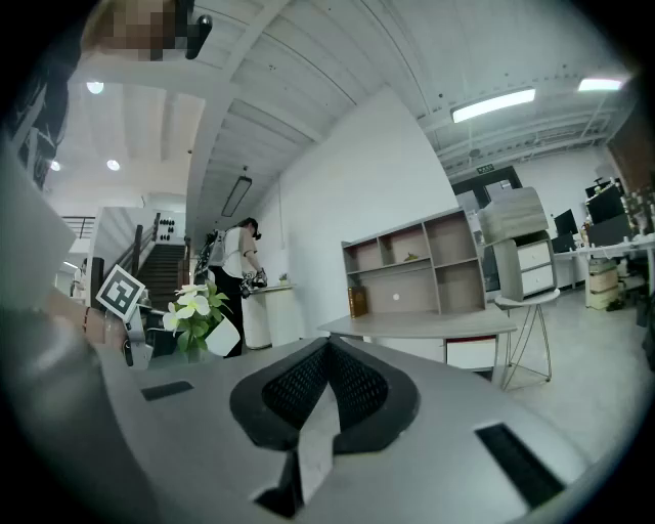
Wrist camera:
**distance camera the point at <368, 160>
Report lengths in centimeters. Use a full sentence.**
The camera is separated from the point at <368, 160> by 121.7 cm.

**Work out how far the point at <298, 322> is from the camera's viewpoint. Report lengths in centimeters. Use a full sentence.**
Measured from the camera, the point at <298, 322> is 181.8 cm away.

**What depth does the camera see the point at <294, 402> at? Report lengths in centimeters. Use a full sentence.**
The point at <294, 402> sits 6.7 cm from the camera.

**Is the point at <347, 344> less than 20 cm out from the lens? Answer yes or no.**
yes

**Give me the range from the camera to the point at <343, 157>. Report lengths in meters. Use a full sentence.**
Seen from the camera, the point at <343, 157> lies at a depth of 1.409 m.

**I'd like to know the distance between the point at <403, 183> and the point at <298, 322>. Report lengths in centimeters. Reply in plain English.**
Straight-line distance, the point at <403, 183> to the point at <298, 322>: 182.1 cm.

